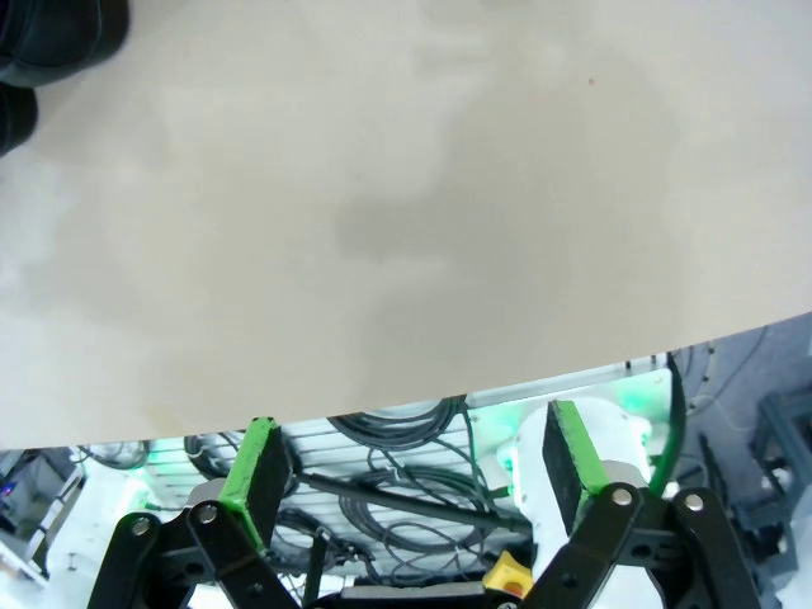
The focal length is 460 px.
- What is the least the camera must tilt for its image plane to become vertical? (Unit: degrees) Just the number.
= 58
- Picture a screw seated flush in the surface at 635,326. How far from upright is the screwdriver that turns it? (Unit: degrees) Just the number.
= 0
